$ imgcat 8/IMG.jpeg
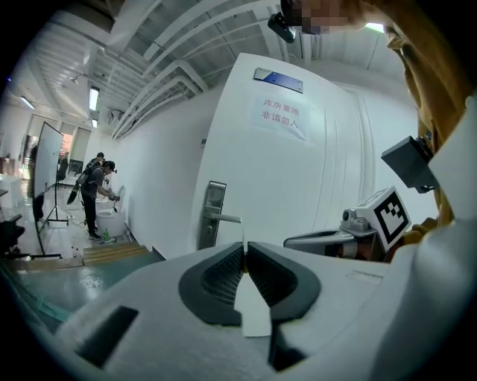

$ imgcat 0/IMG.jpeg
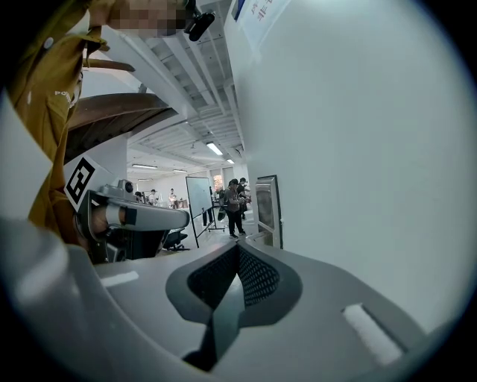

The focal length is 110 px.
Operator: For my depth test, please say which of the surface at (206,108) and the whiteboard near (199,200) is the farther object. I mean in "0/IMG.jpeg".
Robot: the whiteboard near (199,200)
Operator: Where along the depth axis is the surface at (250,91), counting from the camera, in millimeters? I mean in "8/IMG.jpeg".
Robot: 457 mm
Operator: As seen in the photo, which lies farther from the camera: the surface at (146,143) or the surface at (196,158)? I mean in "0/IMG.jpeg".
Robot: the surface at (196,158)
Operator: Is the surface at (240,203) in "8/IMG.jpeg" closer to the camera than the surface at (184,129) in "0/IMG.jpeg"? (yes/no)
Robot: yes
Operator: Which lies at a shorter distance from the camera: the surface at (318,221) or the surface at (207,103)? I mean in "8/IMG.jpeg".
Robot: the surface at (318,221)
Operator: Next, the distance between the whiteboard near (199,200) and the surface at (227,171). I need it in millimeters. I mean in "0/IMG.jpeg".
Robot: 1530 mm
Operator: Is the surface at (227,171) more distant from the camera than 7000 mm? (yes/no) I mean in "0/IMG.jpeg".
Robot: no
